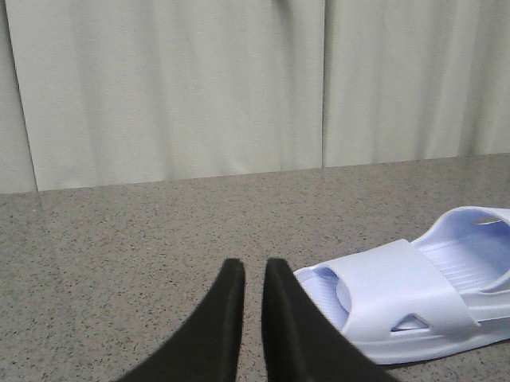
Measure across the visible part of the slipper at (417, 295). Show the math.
Real span ≈ 9.6 cm
Edges: (401, 240), (435, 357)
Span in the image = √((435 - 401)² + (357 - 240)²) = 122 px
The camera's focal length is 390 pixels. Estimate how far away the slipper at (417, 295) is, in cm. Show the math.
Depth = focal length · real span / span in the image = 390 · 9.6 / 122 = 30.7 cm
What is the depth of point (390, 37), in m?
0.603
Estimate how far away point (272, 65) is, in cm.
57.7
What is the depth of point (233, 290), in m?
0.091
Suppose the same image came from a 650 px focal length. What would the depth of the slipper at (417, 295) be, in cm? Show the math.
Depth = focal length · real span / span in the image = 650 · 9.6 / 122 = 51.1 cm
